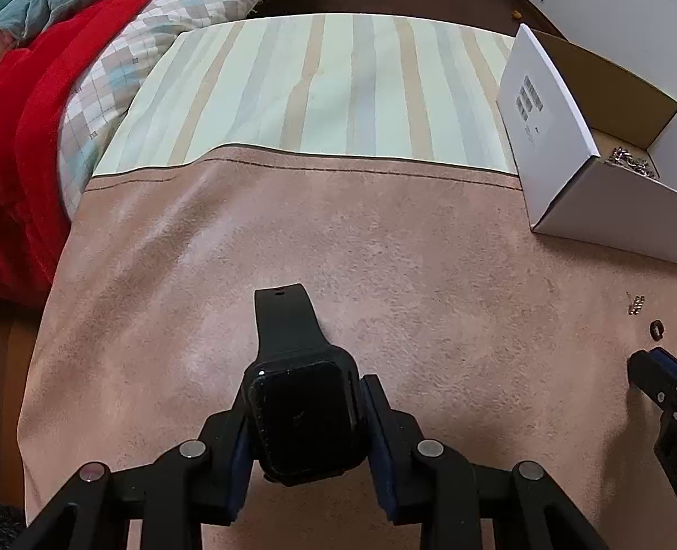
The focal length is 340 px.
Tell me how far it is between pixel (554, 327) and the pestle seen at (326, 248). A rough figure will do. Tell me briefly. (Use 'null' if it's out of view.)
null
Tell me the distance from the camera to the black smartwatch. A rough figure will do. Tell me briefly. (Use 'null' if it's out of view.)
It's 0.09 meters away.
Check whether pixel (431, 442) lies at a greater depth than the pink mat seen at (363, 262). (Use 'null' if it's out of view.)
No.
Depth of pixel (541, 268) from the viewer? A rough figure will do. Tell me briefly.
About 0.16 meters.
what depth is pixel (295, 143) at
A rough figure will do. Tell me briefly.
Roughly 0.19 meters.
